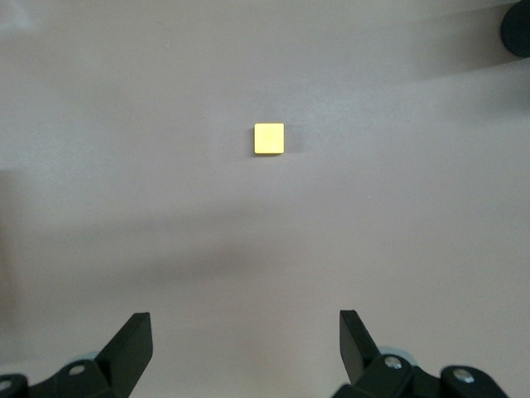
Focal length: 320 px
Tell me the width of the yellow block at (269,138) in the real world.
~0.050 meters.

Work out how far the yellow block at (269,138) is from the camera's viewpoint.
~0.556 meters.

